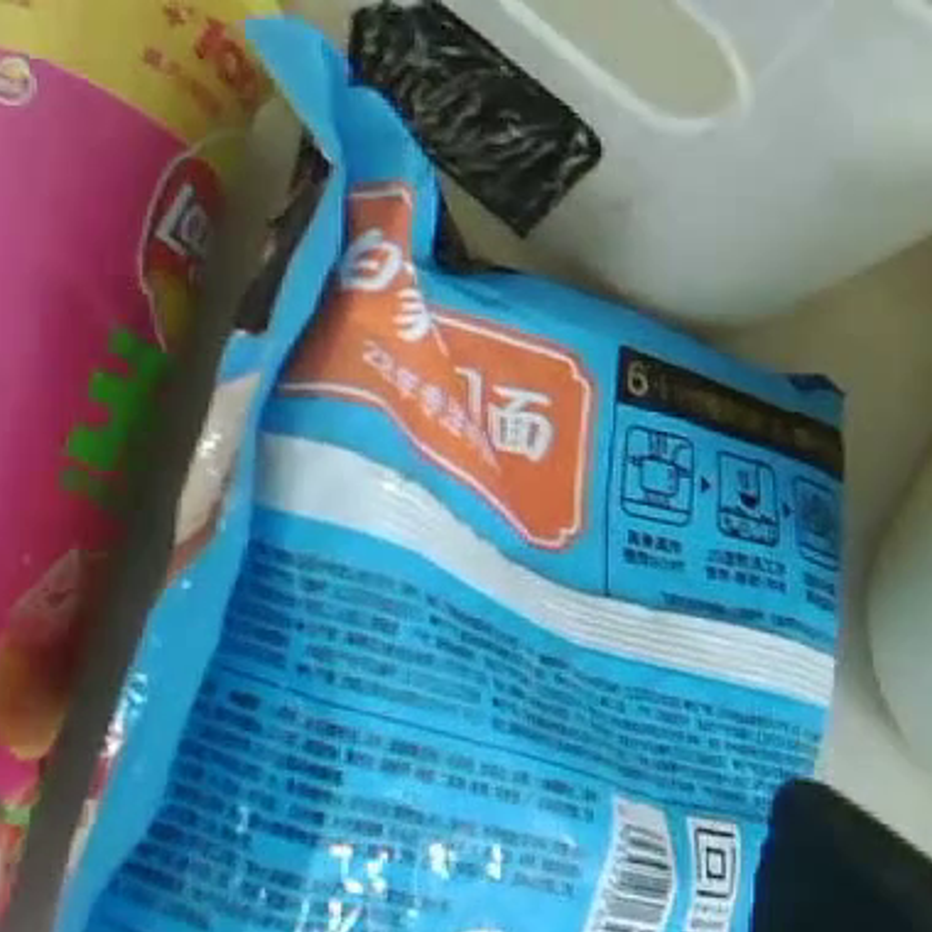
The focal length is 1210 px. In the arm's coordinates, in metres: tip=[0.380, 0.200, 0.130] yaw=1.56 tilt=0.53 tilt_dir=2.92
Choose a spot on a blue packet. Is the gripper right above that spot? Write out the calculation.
Blue packet: pixel (481, 675)
Where the gripper would land: (352, 827)
Error right in the image ≈ 0.020 m
Error up in the image ≈ 0.020 m
Image right, in the arm's axes = (cos(yaw), sin(yaw)) = (cos(1.56), sin(1.56)) = (0.011, 1.000)
Image up, in the arm's axes = (-sin(yaw), cos(yaw)) = (-1.000, 0.011)
Move = error right * image right + error up * image up = 0.020 * (0.011, 1.000) + 0.020 * (-1.000, 0.011) = (-0.020, 0.020) m
New position = tip + move = (0.380, 0.200) + (-0.020, 0.020) = (0.360, 0.220) m
Distance to move = sqrt((-0.020)^2 + 0.020^2) = 0.028 m
Lined up (within 0.02 m)? 0.028 >= 0.02, so no
